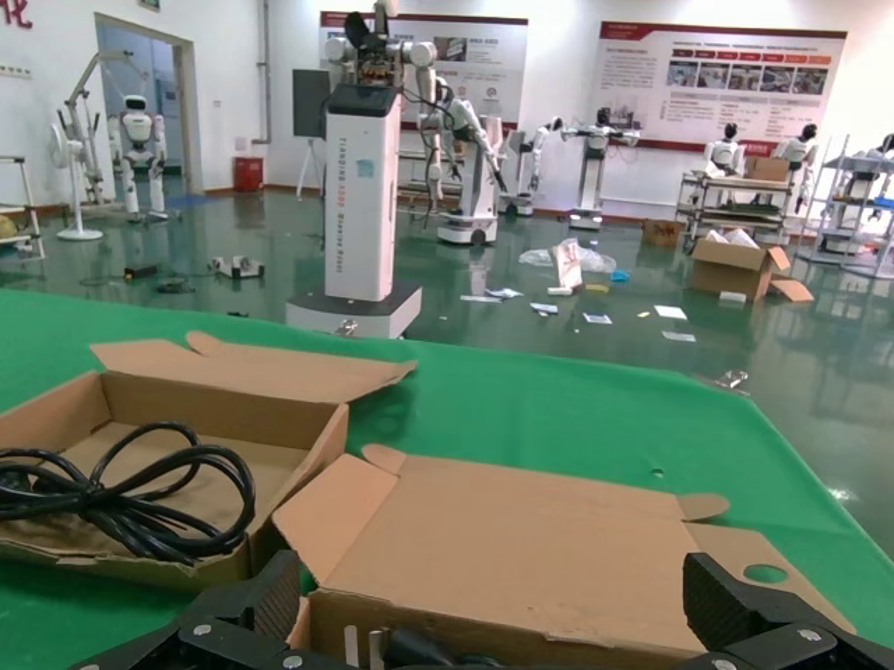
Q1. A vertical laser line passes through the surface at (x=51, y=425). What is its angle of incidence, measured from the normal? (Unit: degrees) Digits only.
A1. 82

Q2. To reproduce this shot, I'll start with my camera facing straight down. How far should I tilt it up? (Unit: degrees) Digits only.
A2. 70

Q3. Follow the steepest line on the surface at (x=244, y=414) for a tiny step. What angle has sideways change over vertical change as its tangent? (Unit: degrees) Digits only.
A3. 5

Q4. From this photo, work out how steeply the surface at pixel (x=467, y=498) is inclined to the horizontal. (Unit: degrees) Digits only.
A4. 12

